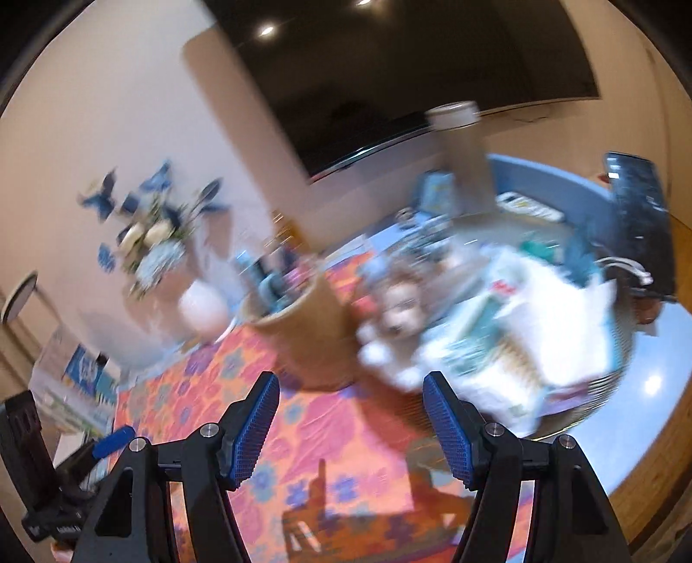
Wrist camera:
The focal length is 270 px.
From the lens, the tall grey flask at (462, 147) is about 30.1 cm away.
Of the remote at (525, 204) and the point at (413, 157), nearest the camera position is the remote at (525, 204).
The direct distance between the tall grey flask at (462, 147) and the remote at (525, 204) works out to 15.3 cm.
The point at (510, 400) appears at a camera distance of 13.5 cm.
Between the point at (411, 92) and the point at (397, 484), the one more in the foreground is the point at (397, 484).
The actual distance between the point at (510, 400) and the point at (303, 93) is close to 44.4 cm.
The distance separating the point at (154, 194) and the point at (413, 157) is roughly 52.8 cm.
